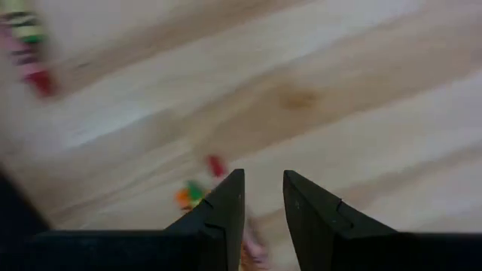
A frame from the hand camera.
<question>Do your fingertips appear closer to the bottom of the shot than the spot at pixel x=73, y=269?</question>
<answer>No.</answer>
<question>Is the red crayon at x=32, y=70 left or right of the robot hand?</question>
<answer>Left, no doubt.</answer>
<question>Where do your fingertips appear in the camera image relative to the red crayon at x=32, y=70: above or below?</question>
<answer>In the camera image, the fingertips are below the red crayon at x=32, y=70.</answer>
